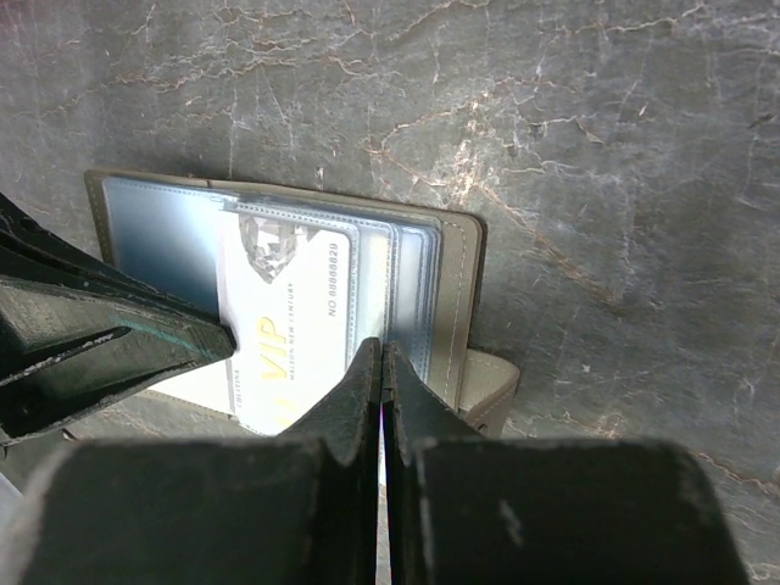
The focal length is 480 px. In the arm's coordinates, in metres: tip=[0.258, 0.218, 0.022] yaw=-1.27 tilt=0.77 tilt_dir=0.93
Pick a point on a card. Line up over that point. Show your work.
Card: pixel (283, 271)
Spot straight below the gripper: (400, 337)
Gap right in the image ≈ -0.037 m
Gap up in the image ≈ 0.021 m
Image right, in the arm's axes = (cos(yaw), sin(yaw)) = (cos(-1.27), sin(-1.27)) = (0.296, -0.955)
Image up, in the arm's axes = (-sin(yaw), cos(yaw)) = (0.955, 0.296)
Move = gap right × image right + gap up × image up = -0.037 × (0.296, -0.955) + 0.021 × (0.955, 0.296) = (0.009, 0.042) m
New position = tip + move = (0.258, 0.218) + (0.009, 0.042) = (0.267, 0.260) m
Distance to move = √(0.009² + 0.042²) = 0.043 m
Lined up already (within 0.02 m)? 0.043 ≥ 0.02, so no
